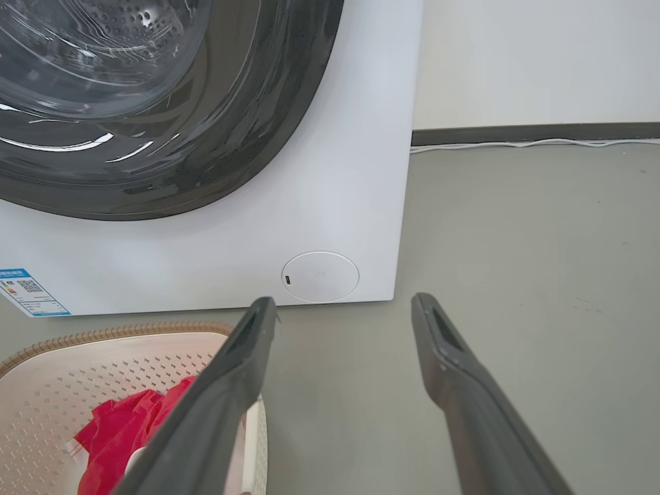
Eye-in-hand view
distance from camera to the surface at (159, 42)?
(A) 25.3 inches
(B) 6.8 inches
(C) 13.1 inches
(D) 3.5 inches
C

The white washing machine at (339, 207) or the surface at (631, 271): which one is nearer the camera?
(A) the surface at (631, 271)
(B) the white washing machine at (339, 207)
B

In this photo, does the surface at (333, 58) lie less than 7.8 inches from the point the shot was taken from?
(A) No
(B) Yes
A

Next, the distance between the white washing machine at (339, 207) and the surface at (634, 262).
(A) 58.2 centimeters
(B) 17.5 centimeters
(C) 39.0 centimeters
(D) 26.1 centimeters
A

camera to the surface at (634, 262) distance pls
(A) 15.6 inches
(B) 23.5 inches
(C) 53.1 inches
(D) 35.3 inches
B

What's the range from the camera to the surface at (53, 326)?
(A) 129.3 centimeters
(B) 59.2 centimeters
B

